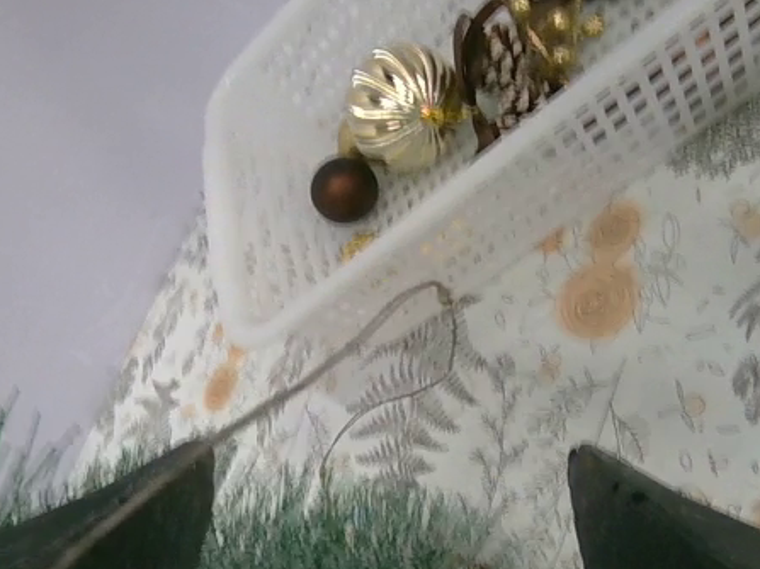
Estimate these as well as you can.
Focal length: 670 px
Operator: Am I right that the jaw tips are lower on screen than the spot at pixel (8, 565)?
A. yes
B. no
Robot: B
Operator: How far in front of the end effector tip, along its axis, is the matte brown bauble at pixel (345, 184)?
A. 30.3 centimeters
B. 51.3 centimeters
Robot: A
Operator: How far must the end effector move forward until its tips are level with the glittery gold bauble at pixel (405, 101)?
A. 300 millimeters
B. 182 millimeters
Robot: A
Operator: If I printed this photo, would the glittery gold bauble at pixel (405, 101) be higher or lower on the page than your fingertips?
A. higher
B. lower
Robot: A
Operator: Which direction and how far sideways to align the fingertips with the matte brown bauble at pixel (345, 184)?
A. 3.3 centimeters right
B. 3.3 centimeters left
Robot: B
